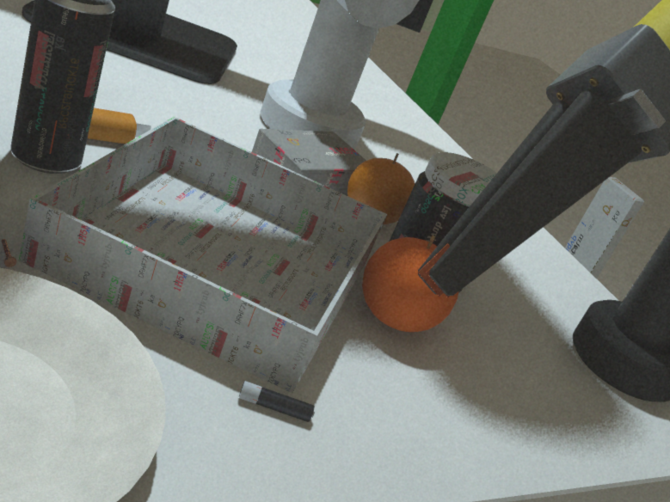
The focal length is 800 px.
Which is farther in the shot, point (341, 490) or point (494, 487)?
point (494, 487)

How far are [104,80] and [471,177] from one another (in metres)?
0.388

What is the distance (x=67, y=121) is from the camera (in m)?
0.580

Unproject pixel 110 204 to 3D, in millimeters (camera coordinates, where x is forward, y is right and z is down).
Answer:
(591, -166, -35)

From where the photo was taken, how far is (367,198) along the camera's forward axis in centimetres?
69.2

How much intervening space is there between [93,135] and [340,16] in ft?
0.869

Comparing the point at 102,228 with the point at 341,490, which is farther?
the point at 102,228

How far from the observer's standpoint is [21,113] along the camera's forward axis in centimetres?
58.1

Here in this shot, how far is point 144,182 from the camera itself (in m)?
0.635

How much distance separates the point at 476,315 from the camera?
647mm

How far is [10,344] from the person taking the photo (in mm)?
434

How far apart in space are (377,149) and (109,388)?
0.521 m

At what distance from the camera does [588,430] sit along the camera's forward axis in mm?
566

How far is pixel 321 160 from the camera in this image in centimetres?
72.7

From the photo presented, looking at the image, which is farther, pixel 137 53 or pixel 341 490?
pixel 137 53

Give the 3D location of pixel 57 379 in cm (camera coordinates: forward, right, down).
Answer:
(42.4, -14.8, 6.9)

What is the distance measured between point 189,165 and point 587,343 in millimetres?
356
